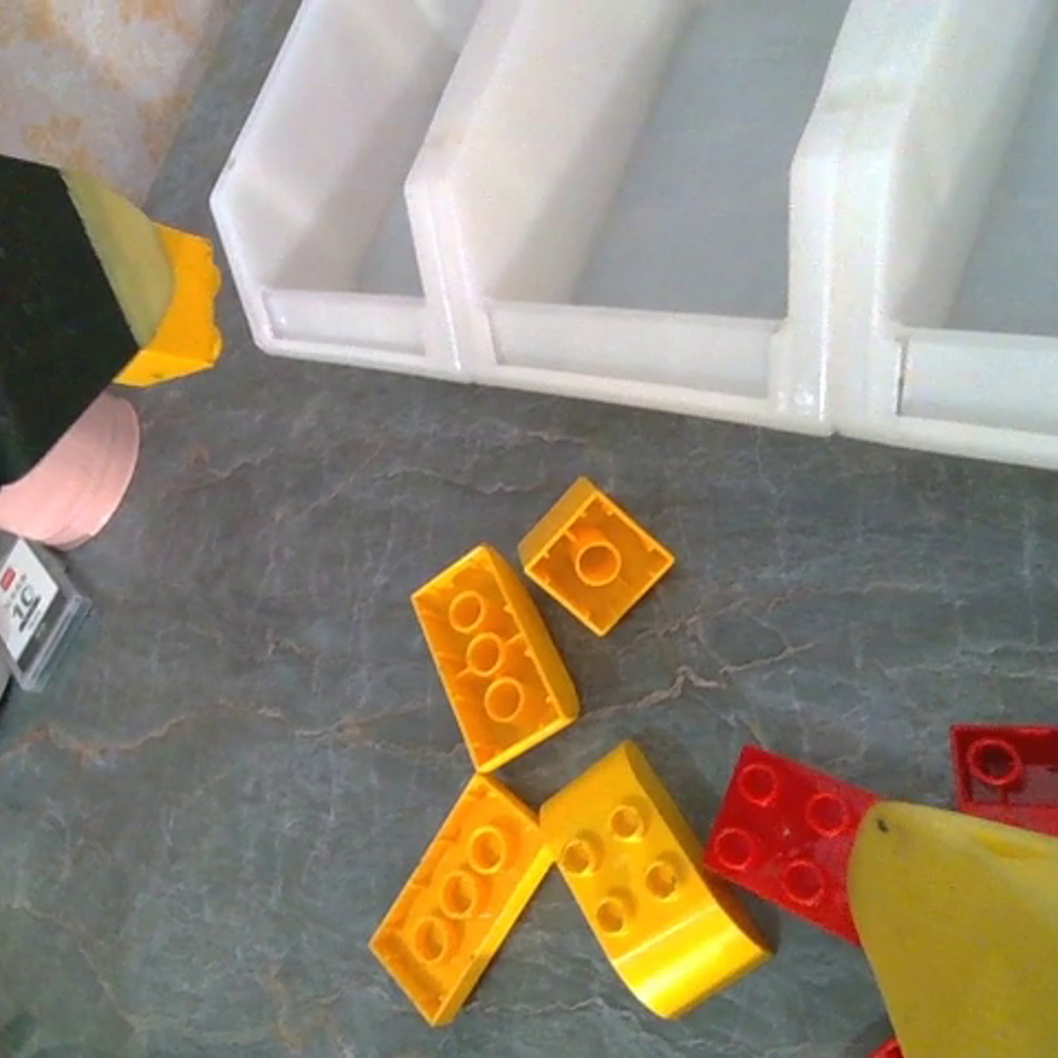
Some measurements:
Do you know how wide the yellow lego at (675, 931) is in centimeters? A rough figure will do. around 3 centimeters
Which is further off, the small white tag or the yellow lego at (675, 931)? the small white tag
